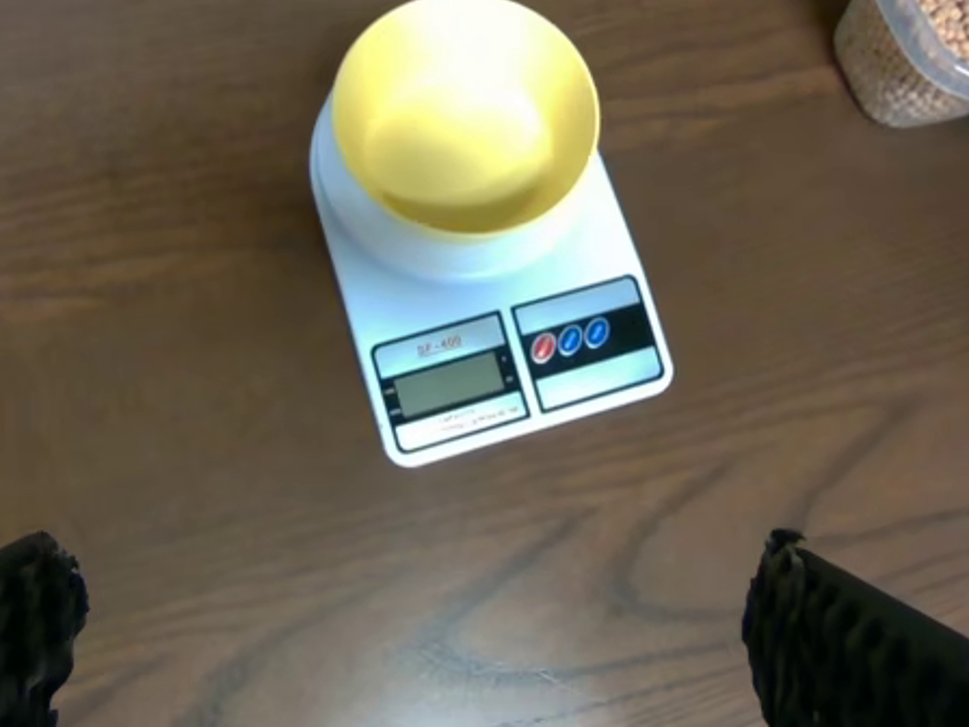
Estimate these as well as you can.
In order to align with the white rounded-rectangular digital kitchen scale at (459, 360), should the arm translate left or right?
right
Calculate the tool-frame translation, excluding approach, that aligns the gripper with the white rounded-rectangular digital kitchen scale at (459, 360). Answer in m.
right: 0.019, down: 0.092
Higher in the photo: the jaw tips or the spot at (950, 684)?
the jaw tips
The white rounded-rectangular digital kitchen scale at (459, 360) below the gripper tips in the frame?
no
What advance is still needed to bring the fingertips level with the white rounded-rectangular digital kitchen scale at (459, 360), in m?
0.238
